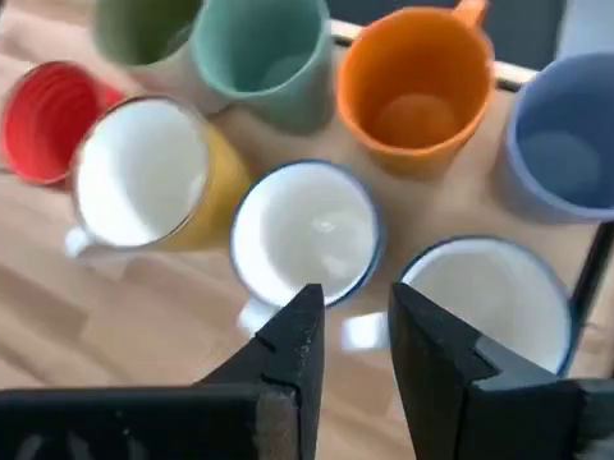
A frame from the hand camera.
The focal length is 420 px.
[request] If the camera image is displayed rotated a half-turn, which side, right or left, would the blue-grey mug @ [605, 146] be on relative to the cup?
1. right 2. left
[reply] 2
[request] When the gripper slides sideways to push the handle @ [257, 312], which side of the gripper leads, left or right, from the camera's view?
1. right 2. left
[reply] 2
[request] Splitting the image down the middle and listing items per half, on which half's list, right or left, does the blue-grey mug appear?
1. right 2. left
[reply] 1
